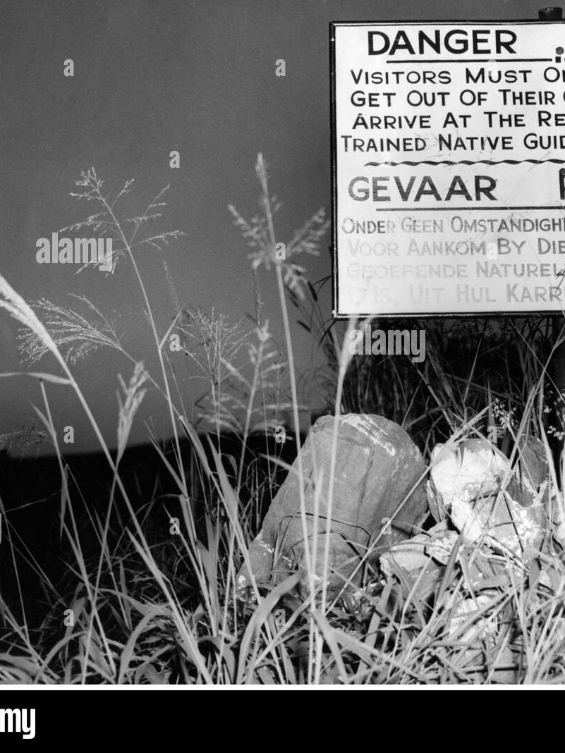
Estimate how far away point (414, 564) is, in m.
2.037
